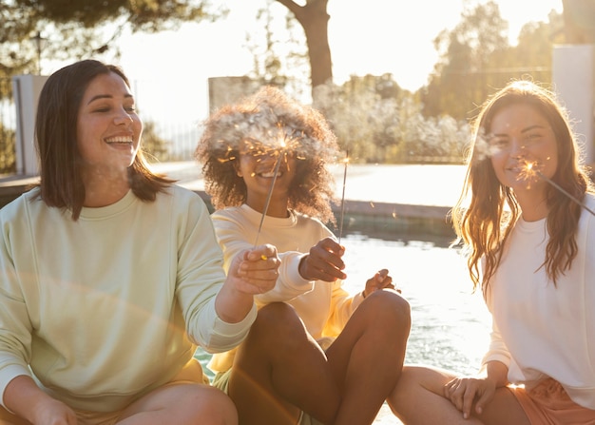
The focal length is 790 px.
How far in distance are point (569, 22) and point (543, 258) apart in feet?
31.7

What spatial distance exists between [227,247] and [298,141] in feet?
1.44

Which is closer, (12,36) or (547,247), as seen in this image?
(547,247)

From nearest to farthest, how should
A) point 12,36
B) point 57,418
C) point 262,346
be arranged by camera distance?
point 57,418, point 262,346, point 12,36

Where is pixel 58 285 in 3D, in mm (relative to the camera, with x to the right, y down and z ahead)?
(-605, 185, 1996)

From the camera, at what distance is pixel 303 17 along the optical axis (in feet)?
42.9

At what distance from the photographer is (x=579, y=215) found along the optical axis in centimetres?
198

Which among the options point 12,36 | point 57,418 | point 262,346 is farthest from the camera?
point 12,36

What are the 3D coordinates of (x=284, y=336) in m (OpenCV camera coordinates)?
(-0.03, 0.32, 2.06)

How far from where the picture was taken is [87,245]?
2.04m

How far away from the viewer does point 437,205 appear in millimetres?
6320

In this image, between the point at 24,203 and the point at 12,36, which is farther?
the point at 12,36

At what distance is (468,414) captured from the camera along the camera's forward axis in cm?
201

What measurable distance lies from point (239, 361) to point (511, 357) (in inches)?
28.7

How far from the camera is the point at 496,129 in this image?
2105mm

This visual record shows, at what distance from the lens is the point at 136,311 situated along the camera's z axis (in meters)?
2.00

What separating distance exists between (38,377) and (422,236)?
4509 millimetres

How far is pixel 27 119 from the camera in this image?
37.3 feet

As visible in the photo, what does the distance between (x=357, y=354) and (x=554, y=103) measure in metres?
0.84

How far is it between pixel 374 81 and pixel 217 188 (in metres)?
11.1

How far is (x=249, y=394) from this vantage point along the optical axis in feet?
6.98

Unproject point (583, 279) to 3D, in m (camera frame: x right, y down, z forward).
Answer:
(0.70, 0.16, 1.93)
